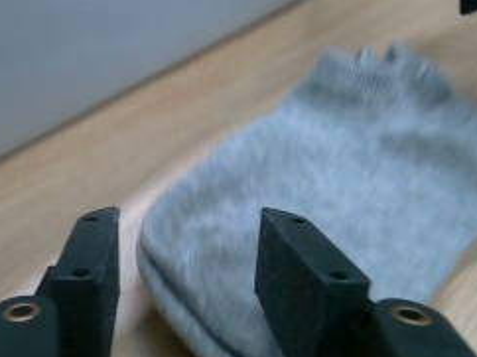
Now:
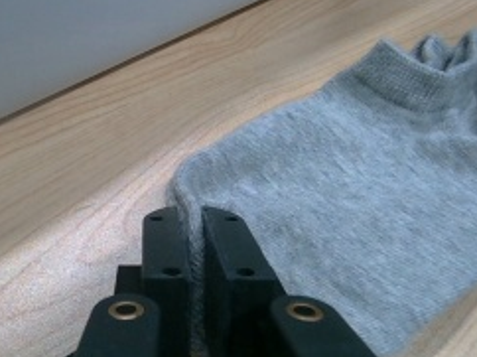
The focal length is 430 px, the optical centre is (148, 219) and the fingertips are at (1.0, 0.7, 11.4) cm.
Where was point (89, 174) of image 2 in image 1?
[53, 232]
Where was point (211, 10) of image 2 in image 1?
[178, 51]
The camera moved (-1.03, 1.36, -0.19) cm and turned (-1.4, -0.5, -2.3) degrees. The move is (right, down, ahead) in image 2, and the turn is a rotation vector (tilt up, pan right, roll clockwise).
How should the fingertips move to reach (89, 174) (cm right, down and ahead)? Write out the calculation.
Match in image 1: (53, 232)
Lens distortion: small
Corrected for the turn = (53, 232) rotated by (1.4, 0.5, 2.3) degrees = (57, 218)
Disparity in y = 218 - 174 = 44 px
Pixels from centre = 218 - 219 = -1 px
Depth = (focal length * move down - pixels from centre * move ahead) / disparity = (430 * 1.36 - (-1) * (-0.19)) / 44 = (584.8 - 0.19) / 44 = 584.61 / 44 = 13.3 cm
Right of the camera = (x - centre x) * depth / focal length = (89 - 148) * 13.3 / 430 = -1.8 cm
Down from the camera = (y - centre y) * depth / focal length = (174 - 219) * 13.3 / 430 = -1.4 cm
Offset = (right, down, depth) - fingertips = (-1.8, -1.4, 13.3) - (1.0, 0.7, 11.4) = (-2.8, -2.1, 1.9) cm
Would the fingertips close on that exact spot? no
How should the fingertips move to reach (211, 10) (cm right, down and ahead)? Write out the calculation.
Match in image 1: (178, 51)
Lens distortion: small
Corrected for the turn = (178, 51) rotated by (1.4, 0.5, 2.3) degrees = (189, 40)
Disparity in y = 40 - 10 = 30 px
Pixels from centre = 40 - 219 = -179 px
Depth = (focal length * move down - pixels from centre * move ahead) / disparity = (430 * 1.36 - (-179) * (-0.19)) / 30 = (584.8 - 34.01) / 30 = 550.79 / 30 = 18.4 cm
Right of the camera = (x - centre x) * depth / focal length = (211 - 148) * 18.4 / 430 = 2.7 cm
Down from the camera = (y - centre y) * depth / focal length = (10 - 219) * 18.4 / 430 = -8.9 cm
Offset = (right, down, depth) - fingertips = (2.7, -8.9, 18.4) - (1.0, 0.7, 11.4) = (1.7, -9.6, 7.0) cm
Would the fingertips close on that exact spot? no
